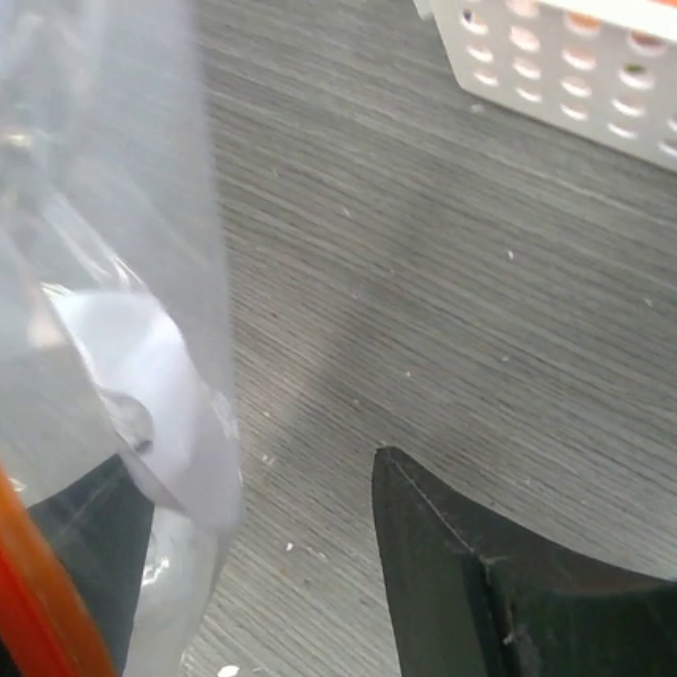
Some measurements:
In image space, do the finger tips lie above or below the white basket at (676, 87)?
In the 2D image, the finger tips are below the white basket at (676, 87).

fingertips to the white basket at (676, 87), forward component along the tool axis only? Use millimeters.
Estimated 63 millimetres.

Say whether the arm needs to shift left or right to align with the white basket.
Right, as far as I can tell.

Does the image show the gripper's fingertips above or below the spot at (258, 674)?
In the image, the gripper's fingertips are above the spot at (258, 674).

